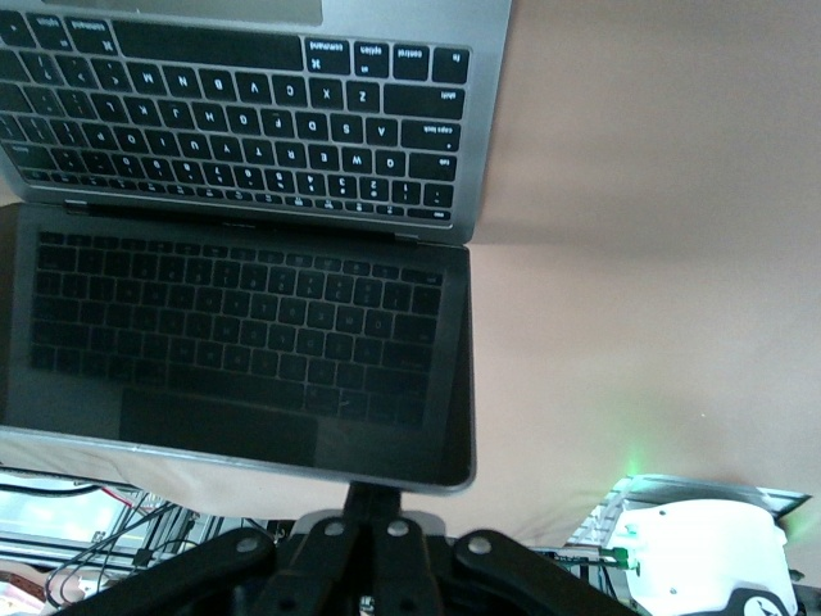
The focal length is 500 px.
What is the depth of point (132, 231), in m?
0.304
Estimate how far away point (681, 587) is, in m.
0.507
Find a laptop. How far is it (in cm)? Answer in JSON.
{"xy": [246, 179], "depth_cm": 29.4}
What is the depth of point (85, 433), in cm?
19.1
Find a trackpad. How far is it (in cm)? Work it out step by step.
Location: (212, 426)
Edges: (122, 413), (316, 443)
Apparent size = √((316 − 122)² + (443 − 413)²) = 196 px
Physical size ≈ 8.2 cm
Depth = focal length × physical size / apparent size = 500 × 8.2 / 196 = 20.9 cm
